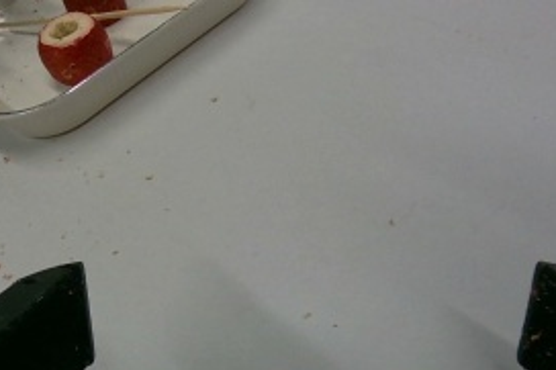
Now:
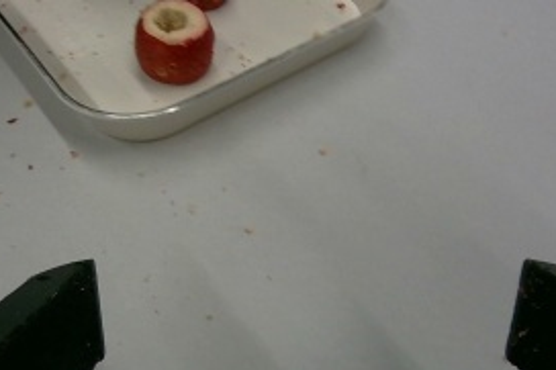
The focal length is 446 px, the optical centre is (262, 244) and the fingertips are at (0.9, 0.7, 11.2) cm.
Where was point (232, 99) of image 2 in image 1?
[128, 78]
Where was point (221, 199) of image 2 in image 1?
[126, 160]
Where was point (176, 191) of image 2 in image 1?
[89, 164]
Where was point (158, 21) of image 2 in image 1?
[54, 34]
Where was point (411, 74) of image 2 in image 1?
[296, 15]
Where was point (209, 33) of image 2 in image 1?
[97, 30]
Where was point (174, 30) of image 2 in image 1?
[65, 36]
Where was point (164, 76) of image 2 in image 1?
[71, 78]
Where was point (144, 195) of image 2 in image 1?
[62, 174]
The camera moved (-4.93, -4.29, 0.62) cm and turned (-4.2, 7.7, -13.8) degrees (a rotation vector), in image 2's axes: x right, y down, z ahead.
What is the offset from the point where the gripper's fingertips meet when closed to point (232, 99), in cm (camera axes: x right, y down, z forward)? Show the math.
Same point in image 1: (128, 78)
Lens distortion: small
With the camera's turn undone = (128, 78) rotated by (4.2, -7.7, 13.8) degrees = (106, -6)
Shift in x = 106 - 232 = -126 px
Pixels from centre = 106 - 262 = -156 px
Depth = (focal length * move right - pixels from centre * move ahead) / shift = (446 * (-4.93) - (-156) * 0.62) / (-126) = (-2198.78 - (-96.72)) / (-126) = -2102.06 / (-126) = 16.7 cm
Right of the camera = (x - centre x) * depth / focal length = (232 - 262) * 16.7 / 446 = -1.1 cm
Down from the camera = (y - centre y) * depth / focal length = (99 - 244) * 16.7 / 446 = -5.4 cm
From the fingertips = (right, down, depth) - fingertips = (-1.1, -5.4, 16.7) - (0.9, 0.7, 11.2) = (-2.0, -6.1, 5.5) cm
Between the fingers? no
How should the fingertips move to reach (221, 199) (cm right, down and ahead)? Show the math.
Same point in image 1: (126, 160)
Lens distortion: small
With the camera's turn undone = (126, 160) rotated by (4.2, -7.7, 13.8) degrees = (85, 81)
Shift in x = 85 - 221 = -136 px
Pixels from centre = 85 - 262 = -177 px
Depth = (focal length * move right - pixels from centre * move ahead) / shift = (446 * (-4.93) - (-177) * 0.62) / (-136) = (-2198.78 - (-109.74)) / (-136) = -2089.04 / (-136) = 15.4 cm
Right of the camera = (x - centre x) * depth / focal length = (221 - 262) * 15.4 / 446 = -1.4 cm
Down from the camera = (y - centre y) * depth / focal length = (199 - 244) * 15.4 / 446 = -1.6 cm
From the fingertips = (right, down, depth) - fingertips = (-1.4, -1.6, 15.4) - (0.9, 0.7, 11.2) = (-2.3, -2.3, 4.2) cm
Between the fingers? no
